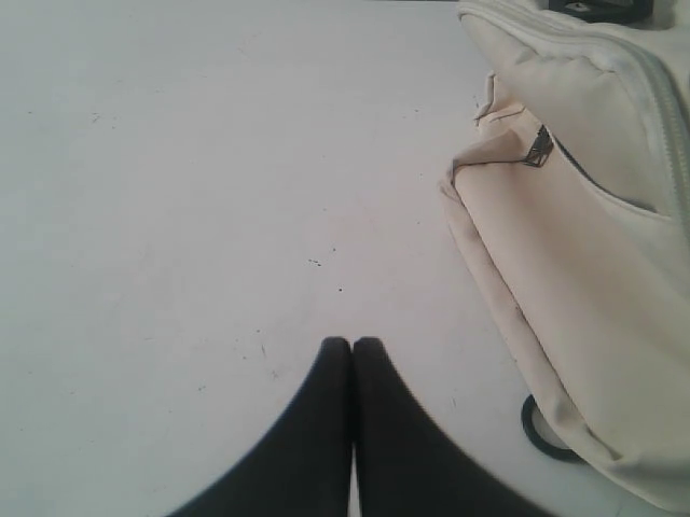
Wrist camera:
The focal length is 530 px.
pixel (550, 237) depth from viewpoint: 29.9 cm
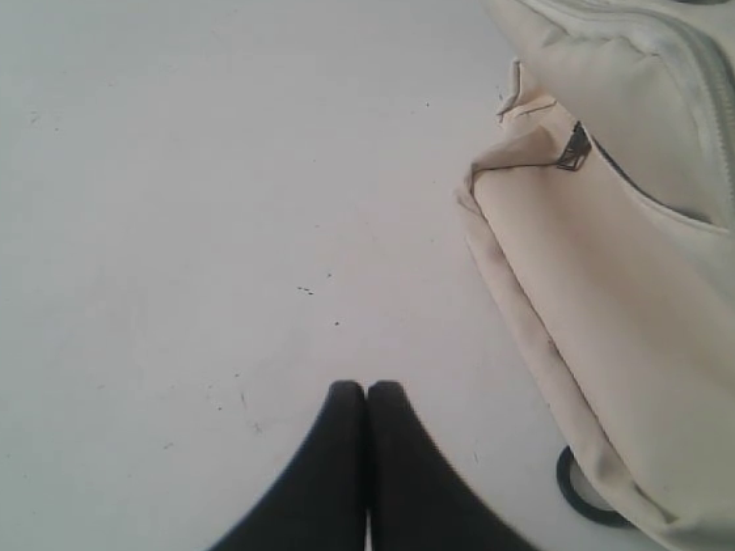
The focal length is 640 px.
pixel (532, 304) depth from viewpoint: 29.6 cm
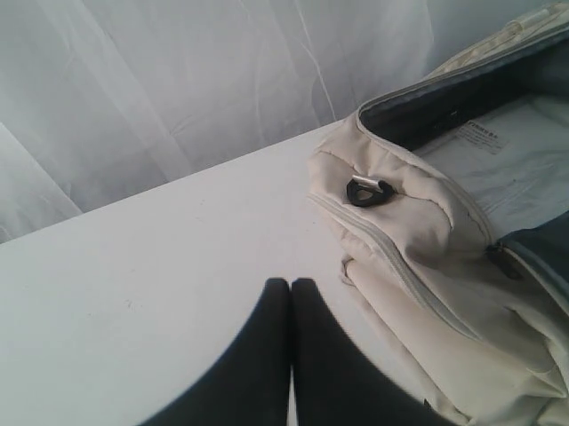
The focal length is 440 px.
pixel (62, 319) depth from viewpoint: 61.1 cm
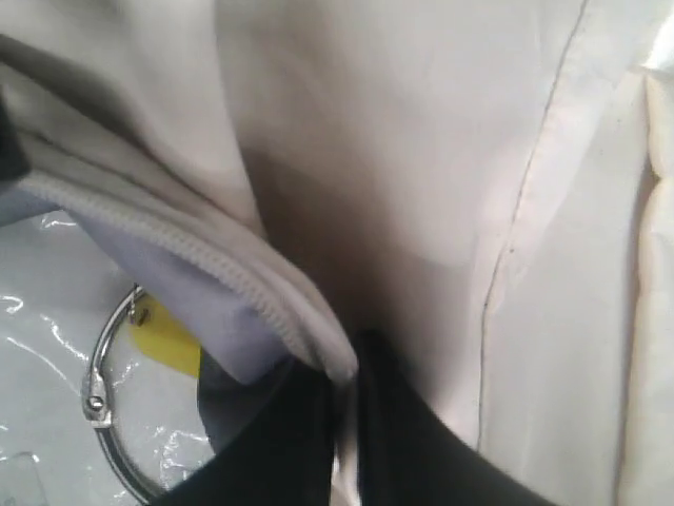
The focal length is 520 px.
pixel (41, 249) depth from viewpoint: 15.9 cm
